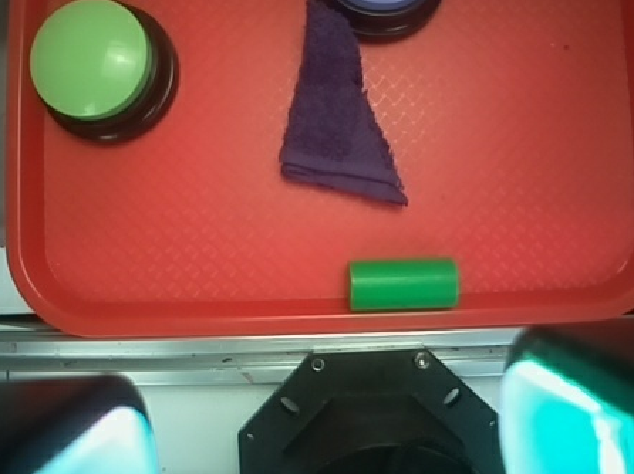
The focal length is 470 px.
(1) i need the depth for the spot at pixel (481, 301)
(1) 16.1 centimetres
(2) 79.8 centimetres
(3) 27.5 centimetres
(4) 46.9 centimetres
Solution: (3) 27.5 centimetres
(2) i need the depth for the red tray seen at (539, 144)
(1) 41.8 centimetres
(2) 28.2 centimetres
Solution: (2) 28.2 centimetres
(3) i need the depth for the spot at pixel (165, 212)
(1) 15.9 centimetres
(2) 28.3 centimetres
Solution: (2) 28.3 centimetres
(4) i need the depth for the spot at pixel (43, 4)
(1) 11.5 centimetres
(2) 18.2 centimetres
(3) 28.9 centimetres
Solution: (3) 28.9 centimetres
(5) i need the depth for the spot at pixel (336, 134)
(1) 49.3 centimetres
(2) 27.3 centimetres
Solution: (2) 27.3 centimetres
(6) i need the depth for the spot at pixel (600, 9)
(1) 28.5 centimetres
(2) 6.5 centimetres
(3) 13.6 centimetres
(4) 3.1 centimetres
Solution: (1) 28.5 centimetres
